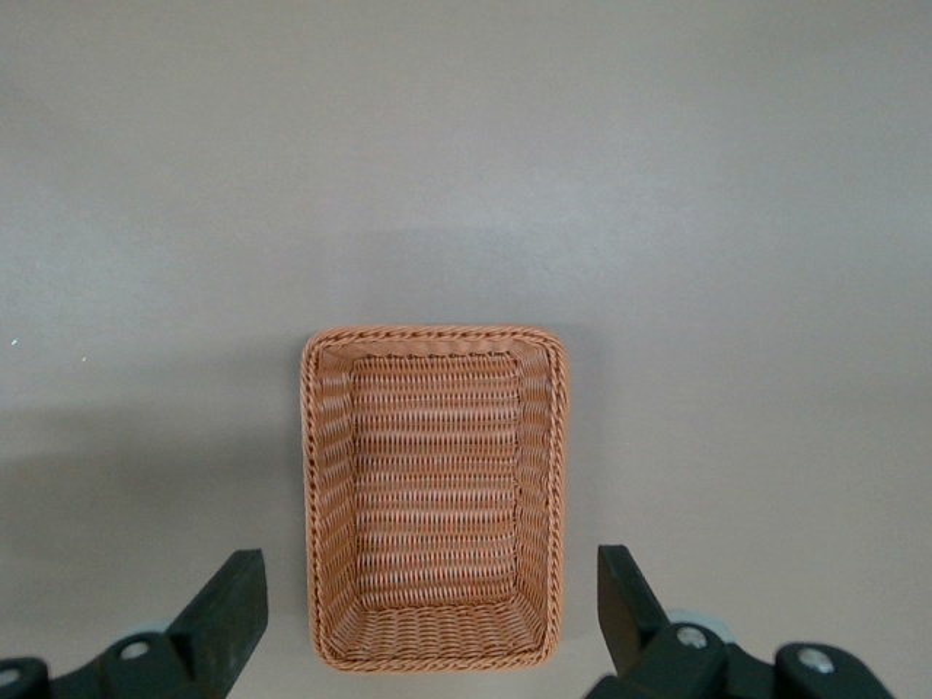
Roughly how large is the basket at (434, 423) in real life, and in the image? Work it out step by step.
Physical span ≈ 33.1 cm
Edges: (434, 326), (434, 669)
Span in pixels = 669 − 326 = 343 px
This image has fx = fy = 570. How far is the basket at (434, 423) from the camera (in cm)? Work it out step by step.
Depth = focal length × physical span / span in pixels = 570 × 33.1 / 343 = 55.0 cm
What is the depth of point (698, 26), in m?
0.534
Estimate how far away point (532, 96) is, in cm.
53.8
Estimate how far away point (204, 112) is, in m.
0.531
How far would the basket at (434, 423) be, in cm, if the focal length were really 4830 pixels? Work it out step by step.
Depth = focal length × physical span / span in pixels = 4830 × 33.1 / 343 = 466.1 cm
